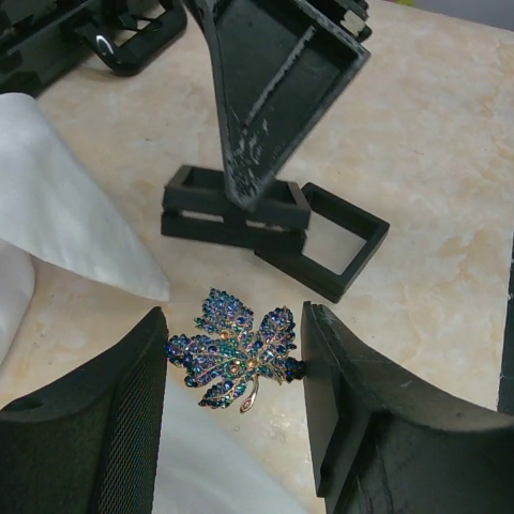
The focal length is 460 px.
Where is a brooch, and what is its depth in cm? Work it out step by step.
Location: (236, 358)
Edges: (186, 375), (290, 313)
Size in pixels = √((290 − 186)² + (375 − 313)²) = 121 px
Real size ≈ 3.7 cm
Distance = focal length × real size ÷ size in pixels = 460 × 3.7 ÷ 121 = 14.1 cm
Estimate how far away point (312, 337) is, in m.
0.131
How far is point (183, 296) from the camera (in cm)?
30.4
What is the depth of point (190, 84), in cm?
45.3
